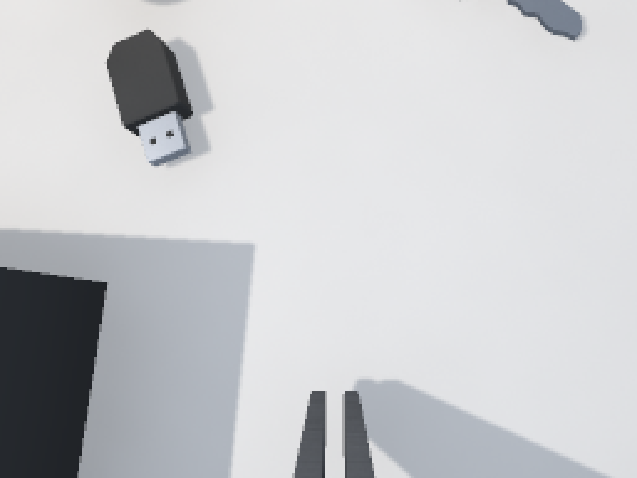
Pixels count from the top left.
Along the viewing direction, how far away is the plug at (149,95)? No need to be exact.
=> 6in or so.
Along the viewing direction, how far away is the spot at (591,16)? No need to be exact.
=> 6in or so.
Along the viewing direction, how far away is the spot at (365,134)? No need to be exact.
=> 6in or so.
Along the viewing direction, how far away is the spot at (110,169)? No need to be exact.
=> 6in or so.
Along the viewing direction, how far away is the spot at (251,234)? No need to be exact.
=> 6in or so.
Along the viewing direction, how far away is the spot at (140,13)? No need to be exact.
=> 7in or so.
